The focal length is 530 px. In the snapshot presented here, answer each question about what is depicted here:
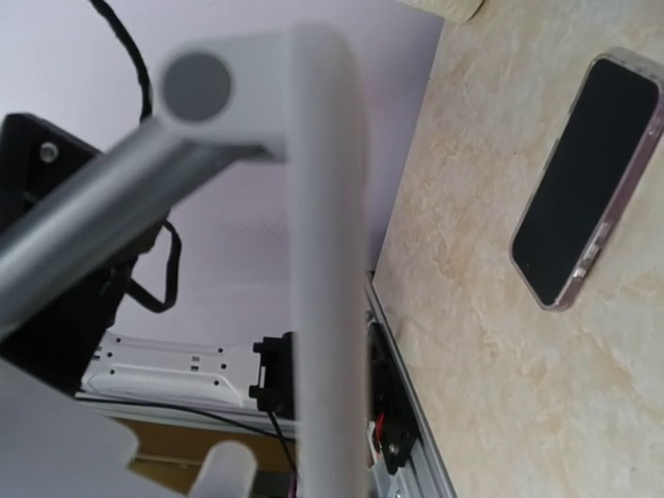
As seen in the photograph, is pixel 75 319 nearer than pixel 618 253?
Yes

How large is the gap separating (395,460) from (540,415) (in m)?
0.228

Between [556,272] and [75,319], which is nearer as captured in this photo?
[75,319]

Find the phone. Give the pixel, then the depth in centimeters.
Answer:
(586, 176), 29.2 centimeters

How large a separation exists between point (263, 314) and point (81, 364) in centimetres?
61.6

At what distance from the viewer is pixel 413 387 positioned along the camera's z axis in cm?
52.7

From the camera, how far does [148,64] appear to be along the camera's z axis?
61.9 cm

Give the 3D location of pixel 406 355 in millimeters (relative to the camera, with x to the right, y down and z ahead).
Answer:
(85, 114, 560)

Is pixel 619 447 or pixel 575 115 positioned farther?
pixel 575 115

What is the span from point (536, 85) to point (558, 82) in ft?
0.101

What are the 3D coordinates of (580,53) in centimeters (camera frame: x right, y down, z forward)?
(17.1, -13.2, 32.4)

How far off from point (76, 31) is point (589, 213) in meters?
0.601

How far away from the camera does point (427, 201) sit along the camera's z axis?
56.8cm

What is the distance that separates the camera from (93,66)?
1.999 feet

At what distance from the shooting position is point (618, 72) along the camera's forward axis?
0.271m

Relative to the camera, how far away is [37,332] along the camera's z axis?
188 millimetres

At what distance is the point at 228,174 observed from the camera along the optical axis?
695 mm

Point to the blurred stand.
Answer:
(327, 260)

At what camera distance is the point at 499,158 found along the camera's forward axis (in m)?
0.422
